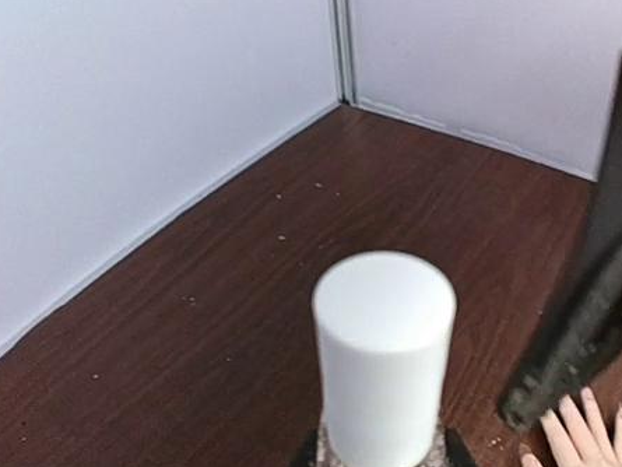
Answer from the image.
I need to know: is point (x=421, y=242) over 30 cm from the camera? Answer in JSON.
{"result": true}
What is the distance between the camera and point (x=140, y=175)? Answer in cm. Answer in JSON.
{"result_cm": 62.2}
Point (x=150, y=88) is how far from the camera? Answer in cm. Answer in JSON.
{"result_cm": 58.7}
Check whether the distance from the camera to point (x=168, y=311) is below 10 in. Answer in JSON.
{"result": false}
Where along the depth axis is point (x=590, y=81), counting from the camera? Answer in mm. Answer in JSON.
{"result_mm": 553}
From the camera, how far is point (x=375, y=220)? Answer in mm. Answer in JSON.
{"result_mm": 594}
